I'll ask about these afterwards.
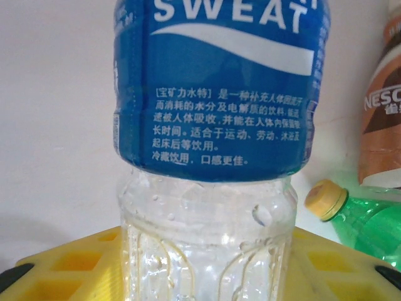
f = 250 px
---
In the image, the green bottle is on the right.
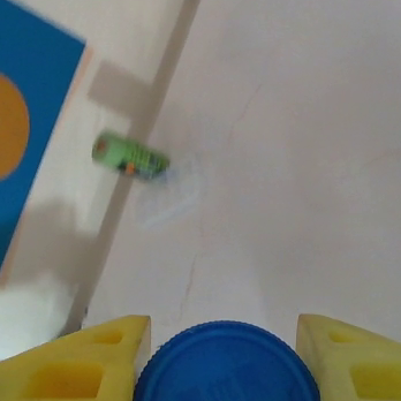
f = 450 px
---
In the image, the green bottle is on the left.
